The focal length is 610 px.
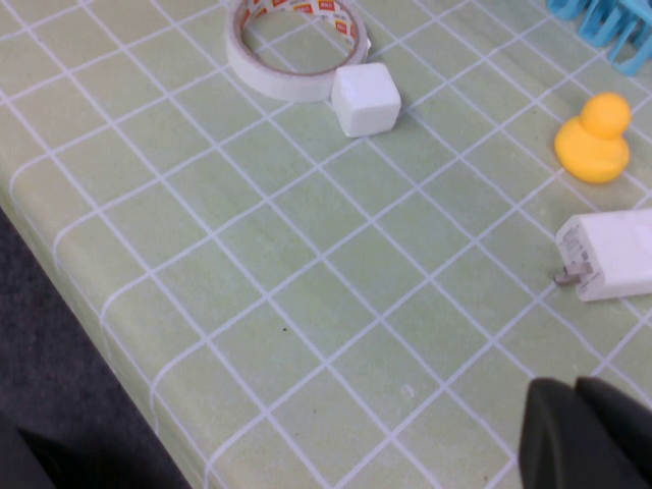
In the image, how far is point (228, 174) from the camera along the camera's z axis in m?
0.38

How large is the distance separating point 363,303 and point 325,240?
44 millimetres

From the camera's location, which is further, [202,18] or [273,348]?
[202,18]

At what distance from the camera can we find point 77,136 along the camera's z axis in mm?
374

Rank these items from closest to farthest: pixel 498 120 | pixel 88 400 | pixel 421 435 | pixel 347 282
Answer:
pixel 421 435
pixel 347 282
pixel 498 120
pixel 88 400

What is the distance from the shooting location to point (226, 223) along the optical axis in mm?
358

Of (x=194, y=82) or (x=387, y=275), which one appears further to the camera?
(x=194, y=82)

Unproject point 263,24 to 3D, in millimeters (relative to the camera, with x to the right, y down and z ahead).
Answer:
(-39, -161, 439)

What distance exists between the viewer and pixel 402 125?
16.23 inches

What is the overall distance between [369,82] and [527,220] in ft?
0.43

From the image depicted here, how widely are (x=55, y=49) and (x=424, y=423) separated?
32.7cm

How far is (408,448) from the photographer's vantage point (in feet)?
1.00

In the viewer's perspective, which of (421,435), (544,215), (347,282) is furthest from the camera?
(544,215)

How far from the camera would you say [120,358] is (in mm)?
328

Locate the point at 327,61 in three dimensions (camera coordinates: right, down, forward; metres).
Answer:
(0.007, -0.133, 0.431)

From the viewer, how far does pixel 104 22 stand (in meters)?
0.42

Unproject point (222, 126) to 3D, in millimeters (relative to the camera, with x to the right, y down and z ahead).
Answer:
(-61, -80, 393)

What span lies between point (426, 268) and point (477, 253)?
3.5cm

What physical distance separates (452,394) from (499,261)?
91 mm

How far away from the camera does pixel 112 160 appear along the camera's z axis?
0.37m

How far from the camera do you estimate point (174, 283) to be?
1.100 ft

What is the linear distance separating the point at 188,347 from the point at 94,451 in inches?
33.31
